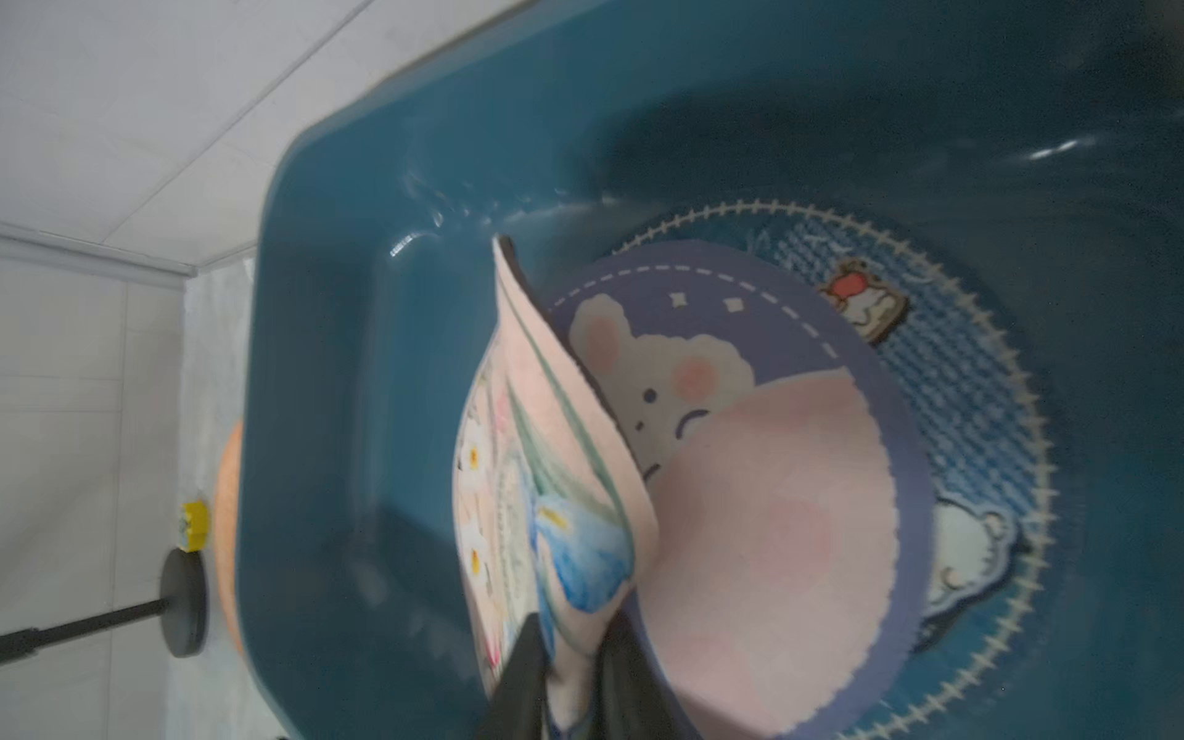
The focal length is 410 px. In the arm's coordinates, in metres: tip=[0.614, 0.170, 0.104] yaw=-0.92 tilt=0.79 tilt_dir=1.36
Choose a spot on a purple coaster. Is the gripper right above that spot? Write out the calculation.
Purple coaster: pixel (738, 306)
Spot straight below the gripper: (579, 622)
Offset right in the picture ~ 0.023 m
Offset up in the picture ~ 0.082 m
Picture right, in the arm's axes = (cos(yaw), sin(yaw)) = (cos(-0.92), sin(-0.92)) = (0.606, -0.796)
Picture up, in the arm's axes = (-sin(yaw), cos(yaw)) = (0.796, 0.606)
Move = offset right * picture right + offset up * picture up = 0.023 * (0.606, -0.796) + 0.082 * (0.796, 0.606) = (0.079, 0.031) m
New position = tip + move = (0.614, 0.170) + (0.079, 0.031) = (0.693, 0.201) m
Length of the move = sqrt(0.079**2 + 0.031**2) = 0.085 m
Lined up (within 0.02 m)? 0.085 >= 0.02, so no
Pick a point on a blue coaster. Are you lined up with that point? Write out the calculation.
Blue coaster: pixel (960, 396)
Spot straight below the gripper: (579, 622)
Offset right in the picture ~ 0.080 m
Offset up in the picture ~ 0.050 m
Picture right, in the arm's axes = (cos(yaw), sin(yaw)) = (cos(-0.92), sin(-0.92)) = (0.606, -0.796)
Picture up, in the arm's axes = (-sin(yaw), cos(yaw)) = (0.796, 0.606)
Move = offset right * picture right + offset up * picture up = 0.080 * (0.606, -0.796) + 0.050 * (0.796, 0.606) = (0.088, -0.033) m
New position = tip + move = (0.614, 0.170) + (0.088, -0.033) = (0.702, 0.137) m
Length of the move = sqrt(0.088**2 + (-0.033)**2) = 0.094 m
Lined up (within 0.02 m)? 0.094 >= 0.02, so no
